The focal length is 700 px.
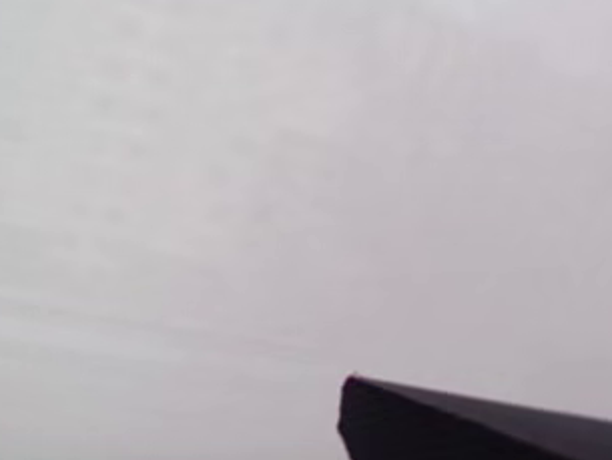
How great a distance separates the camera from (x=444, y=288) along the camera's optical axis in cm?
57.2

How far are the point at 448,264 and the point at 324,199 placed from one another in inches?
5.31

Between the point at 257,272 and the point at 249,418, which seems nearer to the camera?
the point at 257,272

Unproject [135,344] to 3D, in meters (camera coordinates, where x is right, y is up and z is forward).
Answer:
(-0.123, -0.084, 0.493)

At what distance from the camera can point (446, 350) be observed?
60.8 cm

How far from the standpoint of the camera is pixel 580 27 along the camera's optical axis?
0.502m

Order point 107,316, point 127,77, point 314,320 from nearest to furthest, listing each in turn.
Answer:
point 127,77, point 107,316, point 314,320

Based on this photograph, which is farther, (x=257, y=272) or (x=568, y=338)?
(x=568, y=338)

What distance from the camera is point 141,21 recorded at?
1.271ft

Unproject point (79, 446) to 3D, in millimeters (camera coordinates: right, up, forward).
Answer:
(-177, -178, 522)

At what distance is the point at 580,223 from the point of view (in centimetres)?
59.8

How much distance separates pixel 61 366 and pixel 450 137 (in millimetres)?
332

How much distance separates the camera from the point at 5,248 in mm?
421

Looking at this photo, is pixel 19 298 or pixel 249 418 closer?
pixel 19 298

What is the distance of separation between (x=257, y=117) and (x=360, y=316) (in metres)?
0.193

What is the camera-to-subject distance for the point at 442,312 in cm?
58.3

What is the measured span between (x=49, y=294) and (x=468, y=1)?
35.4cm

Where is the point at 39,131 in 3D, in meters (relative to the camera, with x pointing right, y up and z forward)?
(-0.160, 0.060, 0.395)

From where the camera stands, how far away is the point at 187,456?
565 mm

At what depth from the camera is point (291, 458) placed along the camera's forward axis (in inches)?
23.91

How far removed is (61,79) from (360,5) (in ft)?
0.638

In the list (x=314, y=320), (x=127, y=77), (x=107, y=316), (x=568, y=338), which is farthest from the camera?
(x=568, y=338)

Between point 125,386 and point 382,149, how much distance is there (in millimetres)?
259
